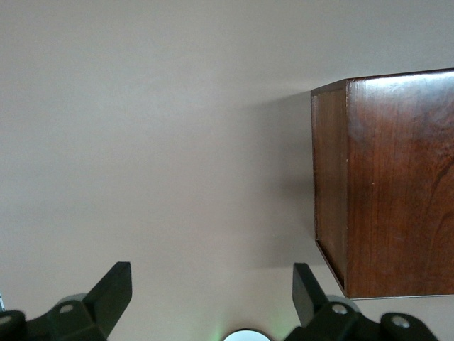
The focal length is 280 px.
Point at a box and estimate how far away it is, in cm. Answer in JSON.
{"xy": [386, 185], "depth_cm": 39.8}
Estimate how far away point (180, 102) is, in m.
0.601
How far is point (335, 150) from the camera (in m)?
0.444
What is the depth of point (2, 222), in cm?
68.7
